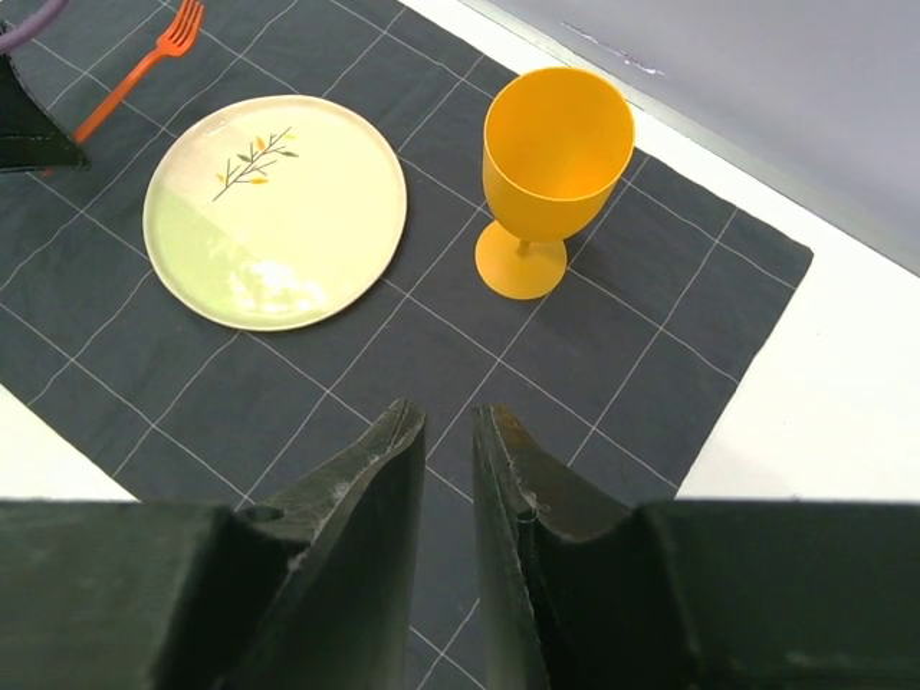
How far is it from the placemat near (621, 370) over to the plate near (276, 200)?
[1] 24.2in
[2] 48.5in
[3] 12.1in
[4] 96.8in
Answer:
3
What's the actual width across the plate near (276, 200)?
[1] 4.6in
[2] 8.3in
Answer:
2
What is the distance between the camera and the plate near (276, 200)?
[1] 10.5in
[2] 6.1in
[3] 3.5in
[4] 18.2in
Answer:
4
